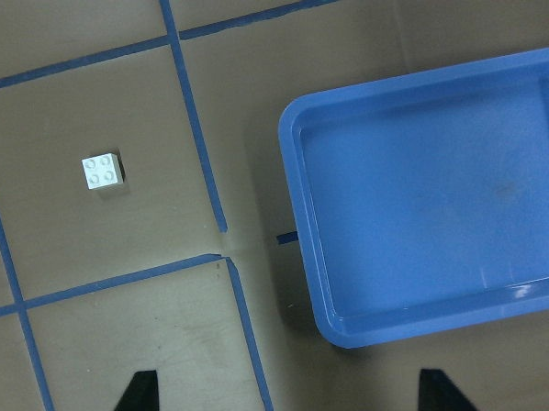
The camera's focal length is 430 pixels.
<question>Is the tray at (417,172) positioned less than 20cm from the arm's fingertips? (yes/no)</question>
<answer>No.</answer>
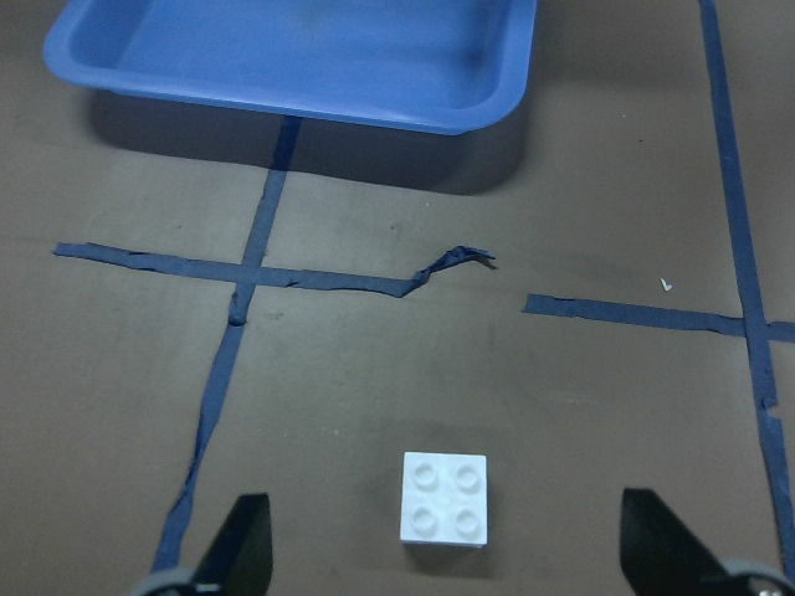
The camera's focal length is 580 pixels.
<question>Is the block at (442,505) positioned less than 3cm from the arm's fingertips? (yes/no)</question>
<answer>No.</answer>
